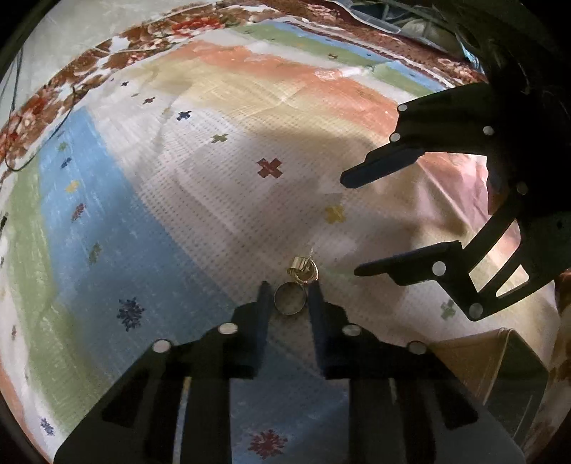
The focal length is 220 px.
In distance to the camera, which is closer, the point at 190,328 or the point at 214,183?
the point at 190,328

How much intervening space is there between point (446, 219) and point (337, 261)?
11.4cm

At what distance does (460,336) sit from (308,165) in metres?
0.18

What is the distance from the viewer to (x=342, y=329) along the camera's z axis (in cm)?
7.7

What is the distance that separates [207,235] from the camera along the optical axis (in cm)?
13.2

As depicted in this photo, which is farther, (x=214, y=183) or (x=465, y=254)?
(x=214, y=183)

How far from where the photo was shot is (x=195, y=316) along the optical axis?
0.11m

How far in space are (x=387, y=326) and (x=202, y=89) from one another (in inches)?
11.57

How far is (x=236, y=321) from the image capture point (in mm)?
87

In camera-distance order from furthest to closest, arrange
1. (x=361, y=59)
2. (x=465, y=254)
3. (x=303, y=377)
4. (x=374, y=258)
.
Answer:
(x=361, y=59)
(x=374, y=258)
(x=303, y=377)
(x=465, y=254)

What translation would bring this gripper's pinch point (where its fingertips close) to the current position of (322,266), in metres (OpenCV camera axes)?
(0.020, -0.016, 0.000)

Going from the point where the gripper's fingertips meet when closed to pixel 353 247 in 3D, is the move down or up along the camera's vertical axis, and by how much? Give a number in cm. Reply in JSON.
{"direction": "up", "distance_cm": 2.7}

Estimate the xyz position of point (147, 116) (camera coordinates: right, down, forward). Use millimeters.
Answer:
(-165, -139, 189)

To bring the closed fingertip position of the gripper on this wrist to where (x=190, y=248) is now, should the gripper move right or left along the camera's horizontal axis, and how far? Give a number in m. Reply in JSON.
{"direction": "left", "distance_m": 0.062}

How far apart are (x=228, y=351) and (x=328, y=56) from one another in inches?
18.14

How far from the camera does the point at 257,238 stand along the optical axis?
135mm

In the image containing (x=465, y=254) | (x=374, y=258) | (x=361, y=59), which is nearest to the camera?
(x=465, y=254)

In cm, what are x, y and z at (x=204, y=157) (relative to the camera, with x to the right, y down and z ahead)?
(-6.7, -6.2, 15.7)

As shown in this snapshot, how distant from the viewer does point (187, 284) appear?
0.12 m

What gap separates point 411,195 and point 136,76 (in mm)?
466

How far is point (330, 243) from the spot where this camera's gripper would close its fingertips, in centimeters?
4.0

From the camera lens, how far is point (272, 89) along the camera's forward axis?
20.9 cm

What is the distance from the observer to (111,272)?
114 mm

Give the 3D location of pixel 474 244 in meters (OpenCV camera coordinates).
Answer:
(0.084, 0.004, 0.073)

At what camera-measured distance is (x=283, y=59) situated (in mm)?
277
